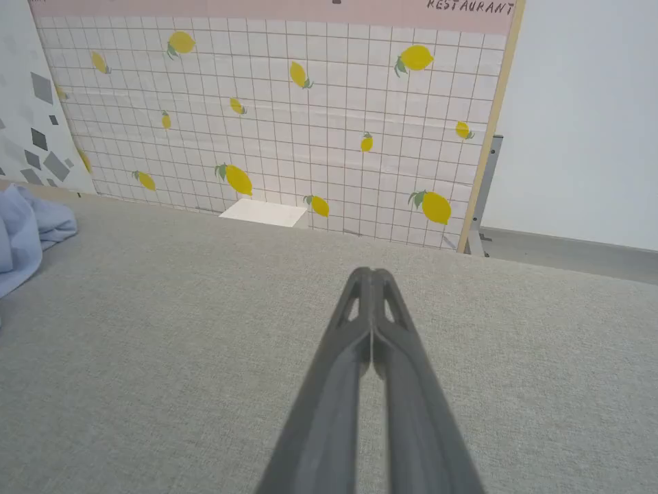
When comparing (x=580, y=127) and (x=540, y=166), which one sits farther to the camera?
(x=540, y=166)

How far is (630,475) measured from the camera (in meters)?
0.191

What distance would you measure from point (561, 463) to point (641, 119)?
92.4 cm

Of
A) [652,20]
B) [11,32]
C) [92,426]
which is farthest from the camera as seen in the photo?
[11,32]

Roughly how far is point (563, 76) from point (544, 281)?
2.184 ft

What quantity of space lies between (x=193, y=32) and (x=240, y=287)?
732 millimetres

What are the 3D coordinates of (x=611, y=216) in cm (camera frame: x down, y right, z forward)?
(-8.5, 78.7, 86.6)

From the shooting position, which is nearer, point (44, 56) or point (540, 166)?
point (540, 166)

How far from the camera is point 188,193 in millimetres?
1051

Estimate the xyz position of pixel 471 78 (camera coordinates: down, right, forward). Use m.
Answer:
(-0.344, 0.291, 0.664)

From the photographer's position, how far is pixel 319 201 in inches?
36.48

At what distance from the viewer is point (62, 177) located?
1.174 meters

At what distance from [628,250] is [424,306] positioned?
37.97 inches

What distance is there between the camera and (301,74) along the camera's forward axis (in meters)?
0.771

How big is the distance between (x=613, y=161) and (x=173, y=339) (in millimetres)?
1043

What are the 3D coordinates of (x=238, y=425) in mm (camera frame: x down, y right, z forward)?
(117, -59, 226)

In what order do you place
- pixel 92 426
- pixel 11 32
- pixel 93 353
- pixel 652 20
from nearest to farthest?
1. pixel 92 426
2. pixel 93 353
3. pixel 652 20
4. pixel 11 32

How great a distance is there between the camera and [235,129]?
893 millimetres

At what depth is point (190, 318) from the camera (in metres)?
0.311

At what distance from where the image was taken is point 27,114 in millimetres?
1072

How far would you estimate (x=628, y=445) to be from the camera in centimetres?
20.6

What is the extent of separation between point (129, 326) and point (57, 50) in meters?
1.023
